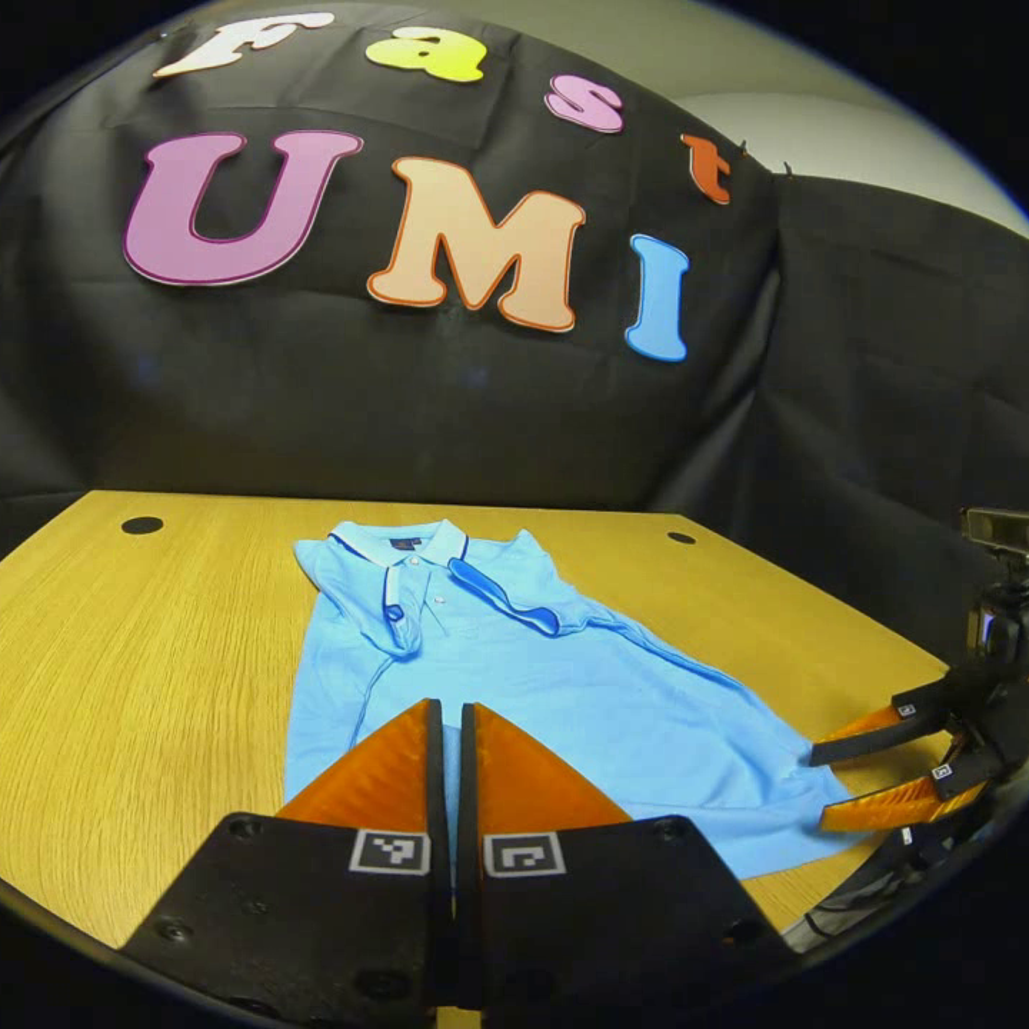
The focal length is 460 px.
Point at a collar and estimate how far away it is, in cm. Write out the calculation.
Location: (442, 540)
Opposite edges: (340, 544), (468, 544)
Apparent size = 468 - 340 = 128 px
Physical size ≈ 13.8 cm
Distance from the camera = focal length · physical size / apparent size = 460 · 13.8 / 128 = 49.6 cm
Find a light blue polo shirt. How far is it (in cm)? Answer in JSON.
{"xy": [455, 623], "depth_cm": 36.2}
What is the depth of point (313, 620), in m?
0.332
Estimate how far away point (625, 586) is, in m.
0.468
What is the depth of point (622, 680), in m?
0.308
